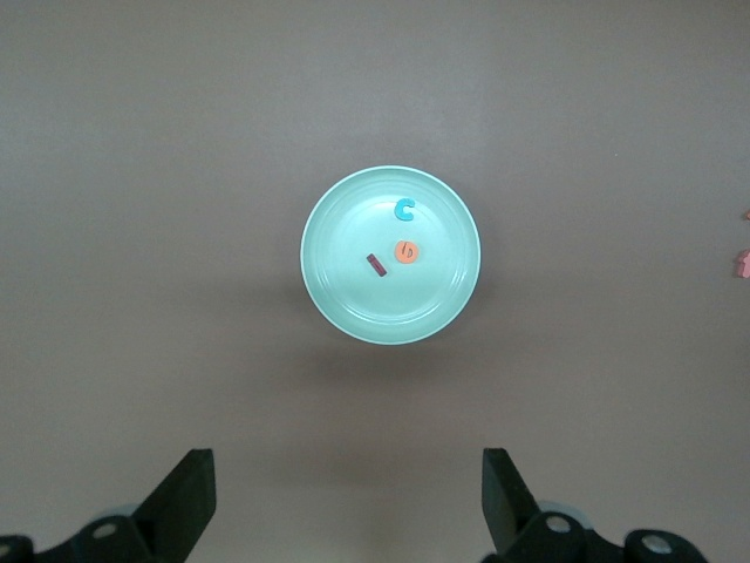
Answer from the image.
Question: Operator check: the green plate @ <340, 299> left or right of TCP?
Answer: Left, no doubt.

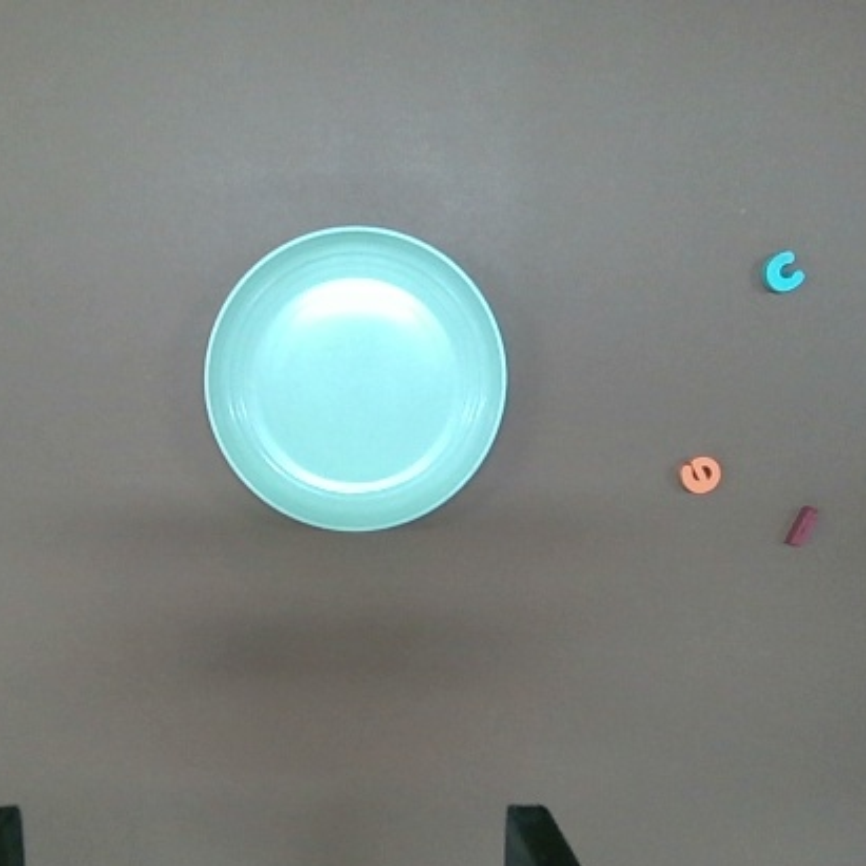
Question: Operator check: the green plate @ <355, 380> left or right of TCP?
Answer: Right, no doubt.

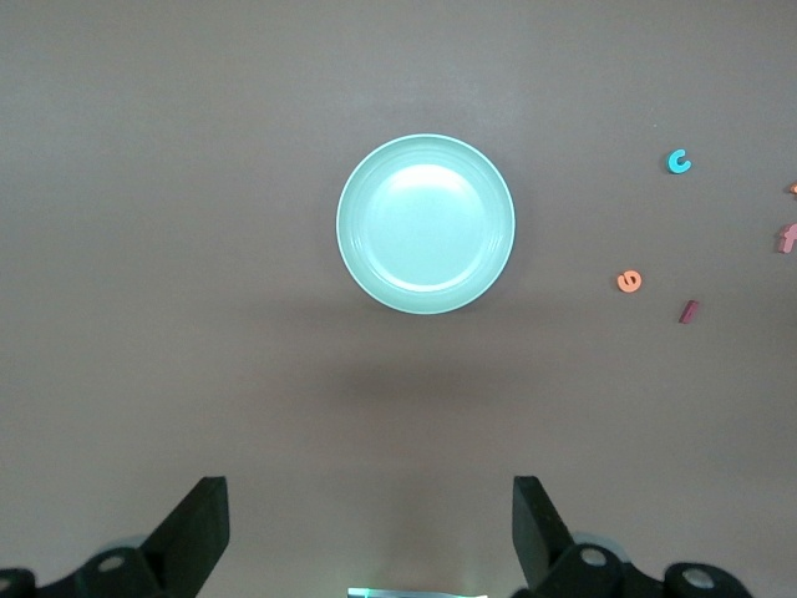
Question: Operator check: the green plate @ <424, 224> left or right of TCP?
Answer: Right, no doubt.

